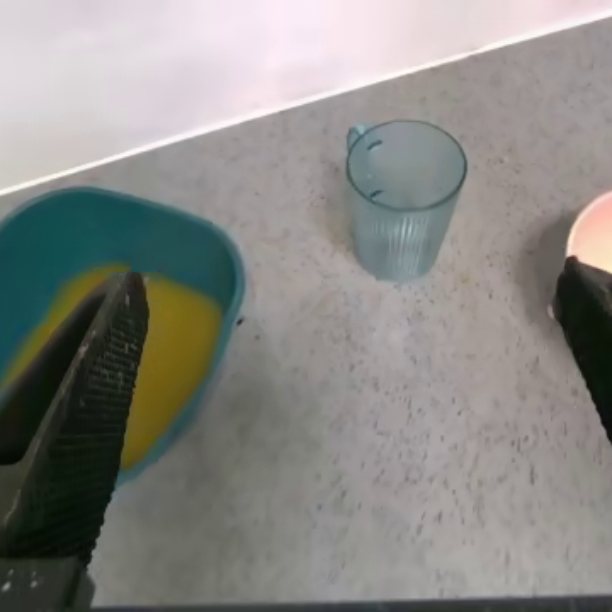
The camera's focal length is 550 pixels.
[INFO] the cup @ x=407, y=158 depth: 0.42 m
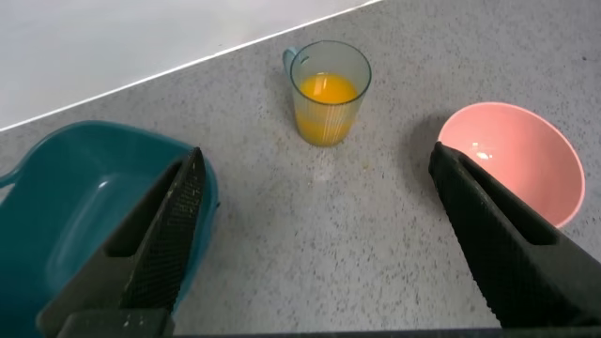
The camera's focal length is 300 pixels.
[INFO] the cup @ x=326, y=59 depth: 0.34 m
